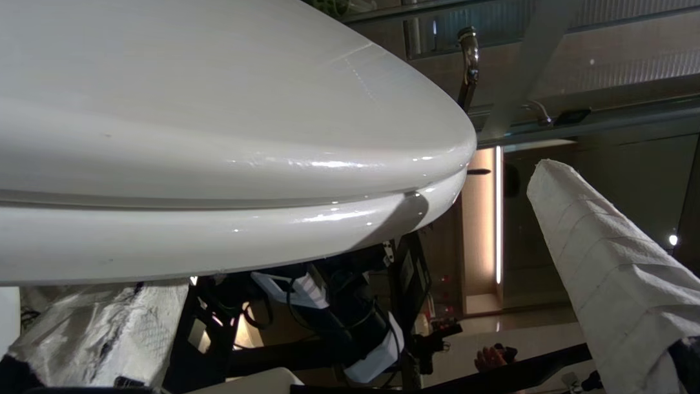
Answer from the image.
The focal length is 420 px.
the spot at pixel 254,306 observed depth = 728mm
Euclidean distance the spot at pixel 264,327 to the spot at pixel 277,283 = 127mm
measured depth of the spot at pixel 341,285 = 705mm
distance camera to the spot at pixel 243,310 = 718mm
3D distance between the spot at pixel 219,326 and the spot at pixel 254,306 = 70mm
